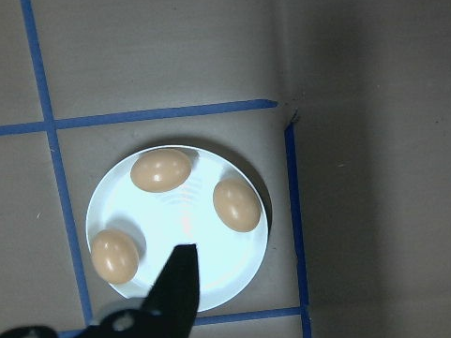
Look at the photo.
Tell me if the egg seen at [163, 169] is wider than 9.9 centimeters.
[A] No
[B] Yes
[A]

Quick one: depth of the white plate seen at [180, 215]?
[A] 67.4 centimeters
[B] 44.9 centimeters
[B]

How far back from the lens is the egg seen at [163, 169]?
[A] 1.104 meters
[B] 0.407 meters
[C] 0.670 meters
[B]

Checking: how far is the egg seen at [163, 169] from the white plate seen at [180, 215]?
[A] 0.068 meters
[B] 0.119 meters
[A]

